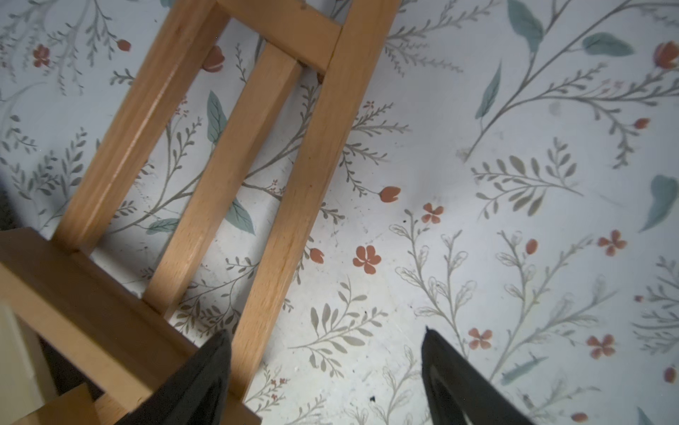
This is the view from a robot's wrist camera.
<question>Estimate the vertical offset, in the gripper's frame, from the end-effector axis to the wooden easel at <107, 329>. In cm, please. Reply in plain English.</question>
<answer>The gripper's vertical error to the wooden easel at <107, 329>, expressed in its own frame, is 2.6 centimetres down.</answer>
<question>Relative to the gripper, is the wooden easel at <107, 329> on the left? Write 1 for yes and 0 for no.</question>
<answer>1</answer>
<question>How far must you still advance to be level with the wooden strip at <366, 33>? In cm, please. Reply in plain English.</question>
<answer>For the fingertips to be even with the wooden strip at <366, 33>, the arm must advance 7.1 centimetres.</answer>
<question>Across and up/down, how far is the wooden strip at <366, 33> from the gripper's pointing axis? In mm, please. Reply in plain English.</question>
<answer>To center the wooden strip at <366, 33> on the tool axis, the gripper moves 16 millimetres to the right and 107 millimetres up.</answer>
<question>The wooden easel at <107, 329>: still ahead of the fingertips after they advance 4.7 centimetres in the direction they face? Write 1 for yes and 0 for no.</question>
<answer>0</answer>
